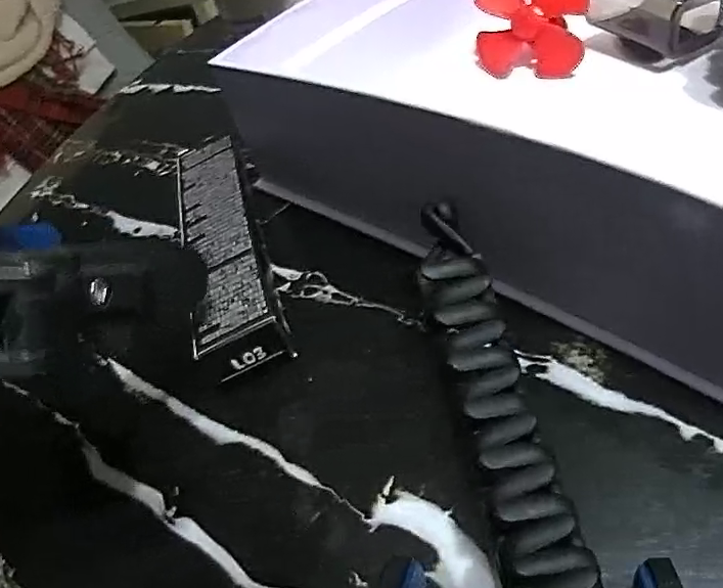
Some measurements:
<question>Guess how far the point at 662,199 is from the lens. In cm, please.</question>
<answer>Roughly 11 centimetres.</answer>
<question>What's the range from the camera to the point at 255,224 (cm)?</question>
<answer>Roughly 21 centimetres.</answer>
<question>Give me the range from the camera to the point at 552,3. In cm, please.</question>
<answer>Roughly 23 centimetres.</answer>
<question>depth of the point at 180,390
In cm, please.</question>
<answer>Roughly 19 centimetres.</answer>
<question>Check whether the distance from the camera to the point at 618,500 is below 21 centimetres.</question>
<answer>Yes.</answer>
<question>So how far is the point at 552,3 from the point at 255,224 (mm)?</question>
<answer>Roughly 143 millimetres.</answer>
